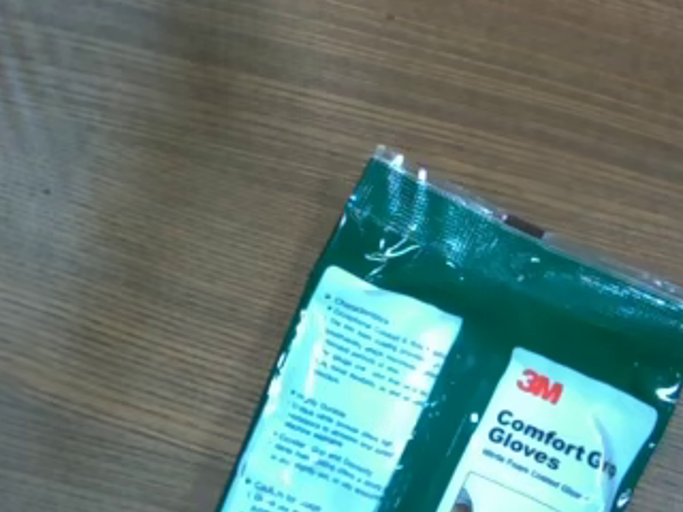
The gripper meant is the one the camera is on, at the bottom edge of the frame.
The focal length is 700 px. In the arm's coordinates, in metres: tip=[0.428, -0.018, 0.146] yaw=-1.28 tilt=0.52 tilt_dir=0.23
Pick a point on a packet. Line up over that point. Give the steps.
Packet: pixel (485, 361)
Spot straight below the gripper: (309, 382)
Offset right in the picture ≈ 0.061 m
Offset up in the picture ≈ 0.008 m
Picture right, in the arm's axes = (cos(yaw), sin(yaw)) = (cos(-1.28), sin(-1.28)) = (0.287, -0.958)
Picture up, in the arm's axes = (-sin(yaw), cos(yaw)) = (0.958, 0.287)
Move = offset right × picture right + offset up × picture up = 0.061 × (0.287, -0.958) + 0.008 × (0.958, 0.287) = (0.025, -0.056) m
Goal = tip + move = (0.428, -0.018) + (0.025, -0.056) = (0.453, -0.074) m
Length of the move = √(0.025² + (-0.056)²) = 0.061 m
Lined up before the move (within 0.02 m)? 0.061 ≥ 0.02, so no
